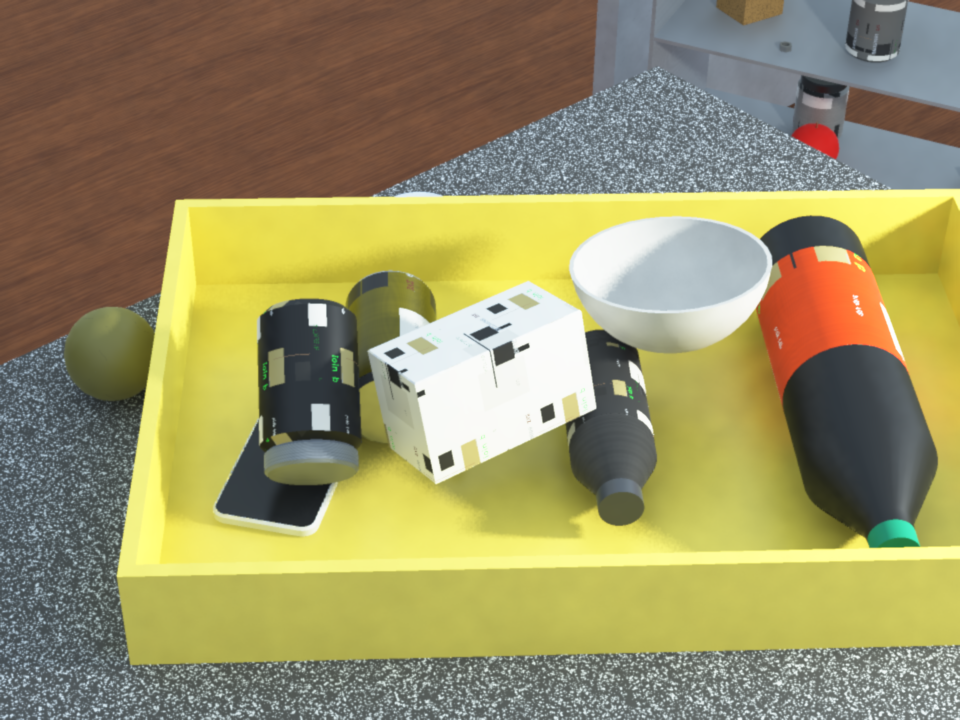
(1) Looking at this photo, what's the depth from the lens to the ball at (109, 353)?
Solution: ~1.27 m
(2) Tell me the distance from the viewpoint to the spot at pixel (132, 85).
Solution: ~3.41 m
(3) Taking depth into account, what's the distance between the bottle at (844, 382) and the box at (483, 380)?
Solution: ~0.24 m
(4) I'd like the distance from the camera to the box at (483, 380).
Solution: ~1.17 m
